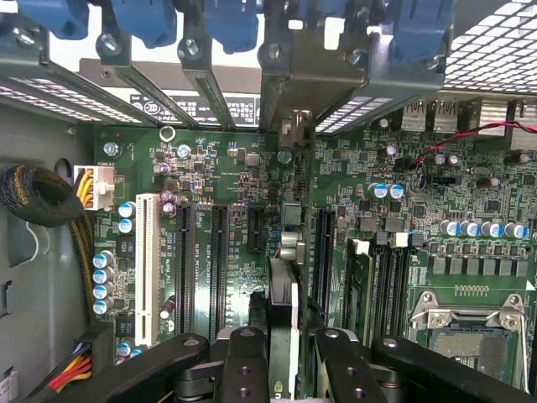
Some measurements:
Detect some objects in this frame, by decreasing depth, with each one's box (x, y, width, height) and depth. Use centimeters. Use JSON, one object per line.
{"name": "black PCIe slot", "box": [389, 248, 21, 89], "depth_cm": 20.3}
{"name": "green motherboard", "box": [95, 128, 442, 260], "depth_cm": 19.8}
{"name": "black PCIe slot", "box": [175, 205, 19, 129], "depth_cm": 19.7}
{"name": "black PCIe slot", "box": [373, 247, 20, 90], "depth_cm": 19.6}
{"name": "black PCIe slot", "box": [209, 206, 19, 137], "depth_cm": 19.6}
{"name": "black PCIe slot", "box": [248, 207, 16, 46], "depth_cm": 19.2}
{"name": "black PCIe slot", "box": [313, 209, 23, 112], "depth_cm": 19.1}
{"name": "white PCI slot", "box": [134, 193, 25, 154], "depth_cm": 18.3}
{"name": "black power connector", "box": [75, 322, 40, 53], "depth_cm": 18.2}
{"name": "white power connector", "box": [74, 165, 41, 46], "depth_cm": 17.4}
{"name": "red wire", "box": [49, 364, 42, 26], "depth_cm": 15.5}
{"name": "black sleeved cable", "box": [0, 165, 95, 158], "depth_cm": 13.2}
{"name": "blue plastic clip", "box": [204, 0, 54, 54], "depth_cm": 7.4}
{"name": "blue plastic clip", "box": [18, 0, 71, 40], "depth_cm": 7.2}
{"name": "blue plastic clip", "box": [388, 0, 65, 64], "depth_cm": 7.2}
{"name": "blue plastic clip", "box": [112, 0, 65, 49], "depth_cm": 7.1}

